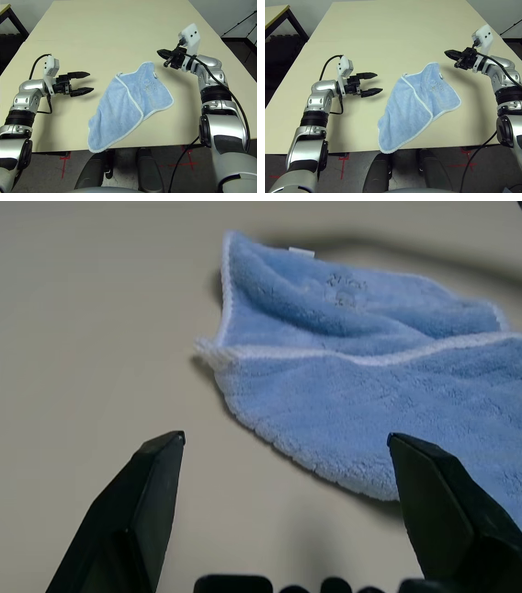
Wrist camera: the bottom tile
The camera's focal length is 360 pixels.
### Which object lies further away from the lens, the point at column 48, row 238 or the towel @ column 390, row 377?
The point at column 48, row 238 sits farther back.

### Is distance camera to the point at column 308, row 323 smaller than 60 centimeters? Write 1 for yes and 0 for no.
1

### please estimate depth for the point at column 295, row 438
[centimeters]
It's about 17.5 centimeters away.

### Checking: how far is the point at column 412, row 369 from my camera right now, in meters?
It's roughly 0.228 meters from the lens.

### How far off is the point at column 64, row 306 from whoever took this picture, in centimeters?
Roughly 25.7 centimeters.

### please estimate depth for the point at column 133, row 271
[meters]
It's 0.301 meters away.

